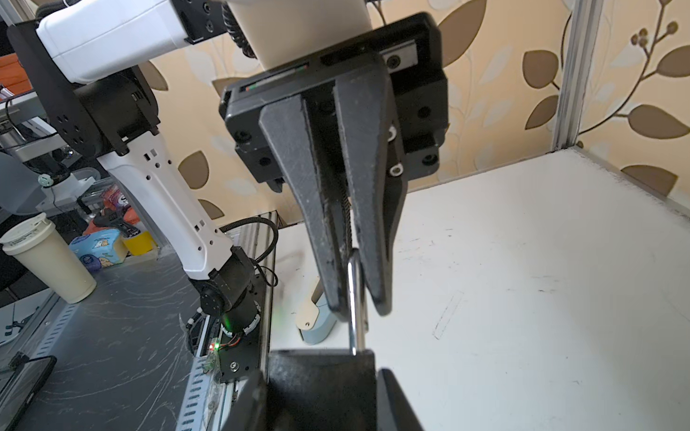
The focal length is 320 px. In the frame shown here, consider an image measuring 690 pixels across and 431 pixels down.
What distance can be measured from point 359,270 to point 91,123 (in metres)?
0.351

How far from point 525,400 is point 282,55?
0.442 meters

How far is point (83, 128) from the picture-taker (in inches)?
12.10

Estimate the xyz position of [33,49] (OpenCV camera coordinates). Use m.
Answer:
(-0.285, -0.142, 0.267)

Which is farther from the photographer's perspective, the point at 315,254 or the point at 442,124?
the point at 442,124

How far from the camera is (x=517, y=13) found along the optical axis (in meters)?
0.651

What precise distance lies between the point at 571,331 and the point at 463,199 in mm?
309

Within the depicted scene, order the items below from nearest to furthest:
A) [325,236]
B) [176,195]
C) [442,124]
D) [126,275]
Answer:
[325,236] → [442,124] → [176,195] → [126,275]

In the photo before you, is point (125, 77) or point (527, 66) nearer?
point (125, 77)

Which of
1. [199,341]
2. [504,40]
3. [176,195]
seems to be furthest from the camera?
[504,40]

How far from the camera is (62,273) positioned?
654mm

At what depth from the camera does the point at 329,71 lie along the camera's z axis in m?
0.129

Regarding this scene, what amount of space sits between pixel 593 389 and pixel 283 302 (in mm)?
443

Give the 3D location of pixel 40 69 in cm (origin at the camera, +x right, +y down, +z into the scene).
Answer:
(-28.9, -12.9, 27.7)

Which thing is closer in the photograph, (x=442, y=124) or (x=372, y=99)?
(x=372, y=99)

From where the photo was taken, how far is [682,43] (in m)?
0.526

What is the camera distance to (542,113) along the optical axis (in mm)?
780

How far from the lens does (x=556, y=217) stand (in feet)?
1.989

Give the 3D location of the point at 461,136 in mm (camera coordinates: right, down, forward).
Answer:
(277, -179, 781)

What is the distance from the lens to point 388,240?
12.8 centimetres

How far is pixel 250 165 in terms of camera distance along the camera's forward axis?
0.540 ft

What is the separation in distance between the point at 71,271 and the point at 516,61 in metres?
1.068

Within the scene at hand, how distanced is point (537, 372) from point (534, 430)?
0.217 feet
